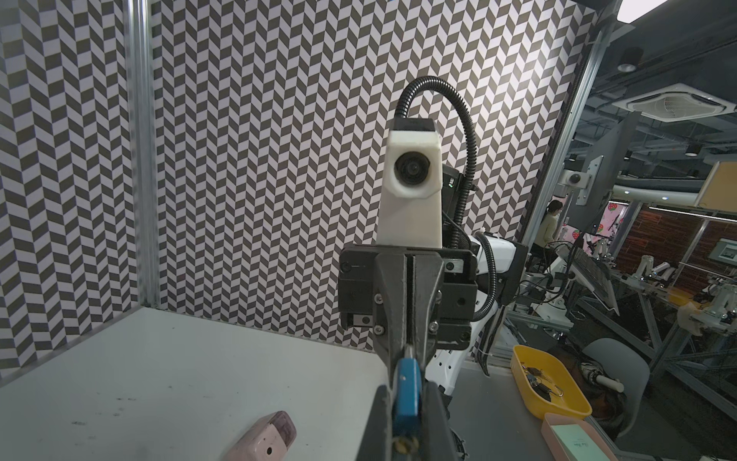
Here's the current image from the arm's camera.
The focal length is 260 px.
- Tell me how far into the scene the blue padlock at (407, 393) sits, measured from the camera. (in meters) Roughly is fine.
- I'd say 0.09 meters.
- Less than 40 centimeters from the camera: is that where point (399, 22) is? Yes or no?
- No
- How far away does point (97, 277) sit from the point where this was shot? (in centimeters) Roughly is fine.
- Looks like 59 centimeters.
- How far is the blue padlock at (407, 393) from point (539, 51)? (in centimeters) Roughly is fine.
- Around 80 centimeters.
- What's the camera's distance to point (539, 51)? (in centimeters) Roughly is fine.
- Maybe 61 centimeters.
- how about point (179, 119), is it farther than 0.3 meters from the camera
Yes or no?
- Yes
